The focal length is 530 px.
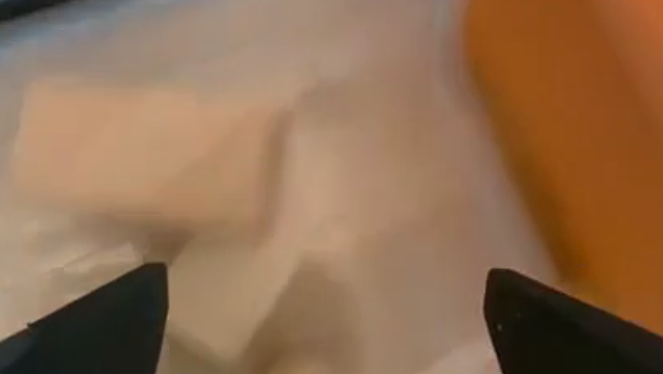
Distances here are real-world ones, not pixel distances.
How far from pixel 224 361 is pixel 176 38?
103mm

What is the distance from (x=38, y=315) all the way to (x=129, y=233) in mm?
34

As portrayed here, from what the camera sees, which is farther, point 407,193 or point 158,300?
point 407,193

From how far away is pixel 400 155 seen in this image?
0.183m

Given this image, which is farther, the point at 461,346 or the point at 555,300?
the point at 461,346

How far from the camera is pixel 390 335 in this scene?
17.0cm

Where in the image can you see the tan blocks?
(143, 160)

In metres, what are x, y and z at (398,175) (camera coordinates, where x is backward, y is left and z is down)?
(-0.182, -0.022, -0.004)

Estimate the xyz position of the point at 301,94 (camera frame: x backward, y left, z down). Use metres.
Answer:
(-0.175, 0.010, -0.030)

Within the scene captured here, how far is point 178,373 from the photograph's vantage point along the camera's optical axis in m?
0.152

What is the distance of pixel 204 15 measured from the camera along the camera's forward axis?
176 mm

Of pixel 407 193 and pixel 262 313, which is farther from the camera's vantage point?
pixel 407 193

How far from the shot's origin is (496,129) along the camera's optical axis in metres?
0.193

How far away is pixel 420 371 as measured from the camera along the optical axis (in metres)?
0.168

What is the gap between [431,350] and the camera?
17.4 cm

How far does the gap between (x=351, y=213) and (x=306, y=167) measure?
0.067 ft

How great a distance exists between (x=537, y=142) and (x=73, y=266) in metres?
0.146

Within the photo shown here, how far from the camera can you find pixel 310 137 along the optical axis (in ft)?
0.572
